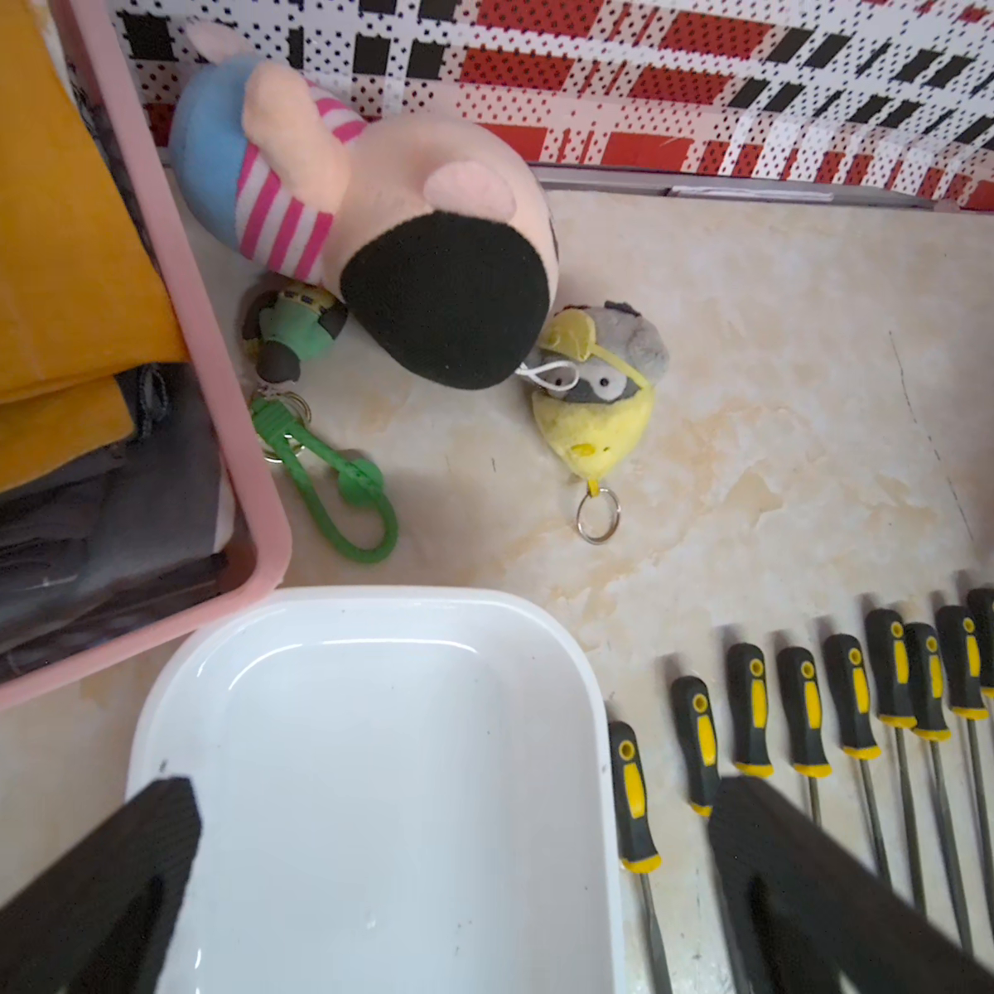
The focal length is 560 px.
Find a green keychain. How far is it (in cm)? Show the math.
Location: (275, 422)
Opposite edges: (297, 417), (386, 557)
Size in pixels = √((386 − 297)² + (557 − 417)²) = 166 px
Real size ≈ 7.6 cm
Depth = focal length × real size / size in pixels = 560 × 7.6 / 166 = 25.6 cm
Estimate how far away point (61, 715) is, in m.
0.224
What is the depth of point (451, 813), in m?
0.252
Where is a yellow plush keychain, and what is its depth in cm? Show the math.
Location: (595, 364)
Opposite edges: (531, 399), (643, 434)
Size in pixels = √((643 − 531)² + (434 − 399)²) = 117 px
Real size ≈ 5.8 cm
Depth = focal length × real size / size in pixels = 560 × 5.8 / 117 = 27.8 cm
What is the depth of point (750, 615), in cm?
31.9
